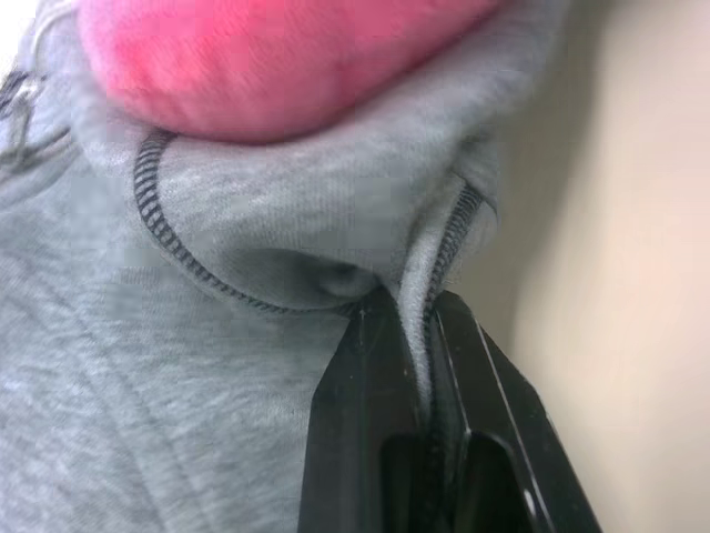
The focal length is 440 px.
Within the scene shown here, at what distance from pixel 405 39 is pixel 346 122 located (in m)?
0.015

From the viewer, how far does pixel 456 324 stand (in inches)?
2.79

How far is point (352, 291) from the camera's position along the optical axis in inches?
3.09

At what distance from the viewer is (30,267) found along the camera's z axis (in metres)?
0.102

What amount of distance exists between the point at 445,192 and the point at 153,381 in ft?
0.212

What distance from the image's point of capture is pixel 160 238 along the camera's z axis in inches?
3.01

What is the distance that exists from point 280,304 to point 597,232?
0.074m

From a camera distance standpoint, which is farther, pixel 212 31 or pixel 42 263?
pixel 42 263

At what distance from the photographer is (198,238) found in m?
0.073

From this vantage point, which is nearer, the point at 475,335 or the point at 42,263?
the point at 475,335

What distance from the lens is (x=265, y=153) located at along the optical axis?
0.069 metres

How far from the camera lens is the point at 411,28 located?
0.065 m

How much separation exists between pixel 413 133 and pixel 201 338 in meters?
0.054

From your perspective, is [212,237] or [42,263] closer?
[212,237]

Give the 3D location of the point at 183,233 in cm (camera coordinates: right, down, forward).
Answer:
(-2.9, -0.6, 7.4)

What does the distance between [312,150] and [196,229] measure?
0.023 meters

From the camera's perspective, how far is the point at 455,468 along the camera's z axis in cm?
6.1

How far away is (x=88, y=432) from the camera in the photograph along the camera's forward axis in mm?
82

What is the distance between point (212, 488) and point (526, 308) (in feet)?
0.236

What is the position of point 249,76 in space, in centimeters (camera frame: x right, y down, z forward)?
(-1.5, -2.8, 6.3)

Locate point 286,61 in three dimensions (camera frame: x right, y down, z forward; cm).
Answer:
(-1.0, -2.9, 6.2)
